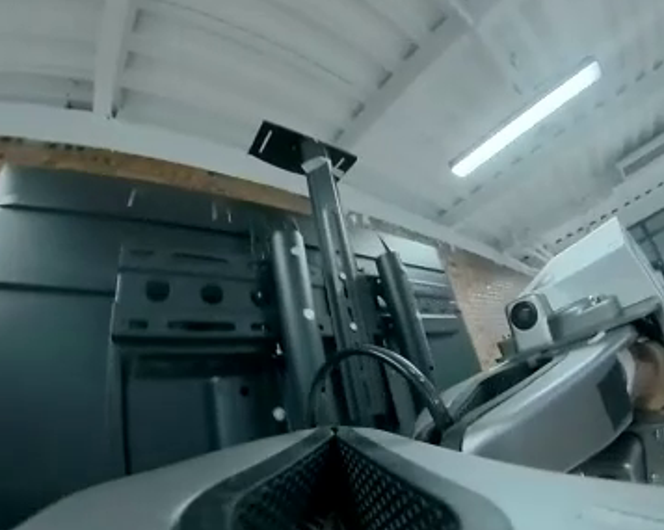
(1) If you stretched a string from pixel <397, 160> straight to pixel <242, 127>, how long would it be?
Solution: 121 centimeters
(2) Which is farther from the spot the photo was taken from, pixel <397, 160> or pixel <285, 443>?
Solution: pixel <397, 160>
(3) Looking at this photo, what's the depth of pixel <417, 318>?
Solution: 46 centimeters
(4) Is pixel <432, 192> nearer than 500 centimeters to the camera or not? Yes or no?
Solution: yes
